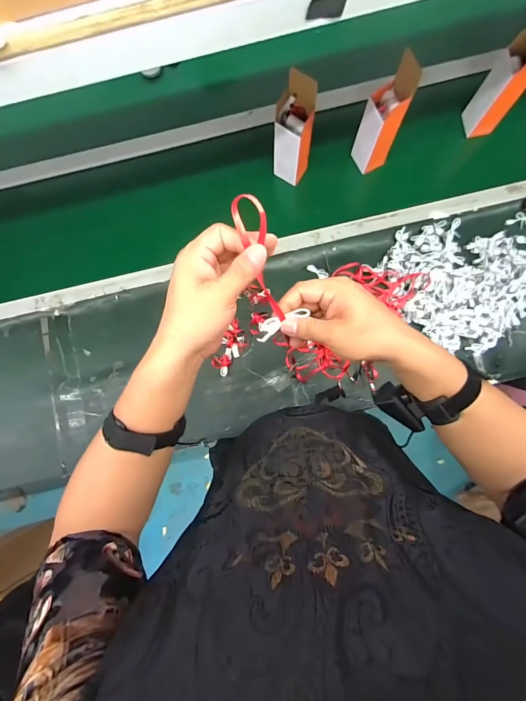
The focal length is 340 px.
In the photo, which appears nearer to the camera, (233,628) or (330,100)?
(233,628)

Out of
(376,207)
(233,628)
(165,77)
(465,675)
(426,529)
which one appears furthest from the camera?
(376,207)

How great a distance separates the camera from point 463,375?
34.6 centimetres

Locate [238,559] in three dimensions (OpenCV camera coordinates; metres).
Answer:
(-0.019, 0.164, 0.267)

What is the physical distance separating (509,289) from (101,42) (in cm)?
84.1

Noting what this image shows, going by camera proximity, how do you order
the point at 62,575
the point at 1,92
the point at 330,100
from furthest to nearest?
the point at 330,100
the point at 1,92
the point at 62,575

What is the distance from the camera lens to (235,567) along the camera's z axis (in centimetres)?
26.1

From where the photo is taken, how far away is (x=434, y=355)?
0.333m

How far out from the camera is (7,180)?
101.5cm

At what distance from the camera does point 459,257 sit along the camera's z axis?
79.5 centimetres

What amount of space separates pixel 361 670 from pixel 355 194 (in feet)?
3.635

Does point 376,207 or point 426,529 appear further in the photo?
point 376,207

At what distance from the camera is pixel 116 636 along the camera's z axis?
243 mm

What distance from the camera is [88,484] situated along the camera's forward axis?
0.344 m

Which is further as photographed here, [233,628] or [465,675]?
[233,628]

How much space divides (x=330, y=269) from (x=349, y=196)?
1.239 ft

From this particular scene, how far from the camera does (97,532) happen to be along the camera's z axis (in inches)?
12.93

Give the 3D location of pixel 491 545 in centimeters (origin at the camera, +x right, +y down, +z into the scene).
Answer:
(17.3, 14.7, 25.8)

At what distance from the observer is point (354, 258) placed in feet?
2.657

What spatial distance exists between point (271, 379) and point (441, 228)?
0.538 metres

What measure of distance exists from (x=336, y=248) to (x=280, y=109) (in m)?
0.312

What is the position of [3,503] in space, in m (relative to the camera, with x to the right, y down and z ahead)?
(-1.215, 0.719, 1.595)

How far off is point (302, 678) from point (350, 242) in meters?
0.798
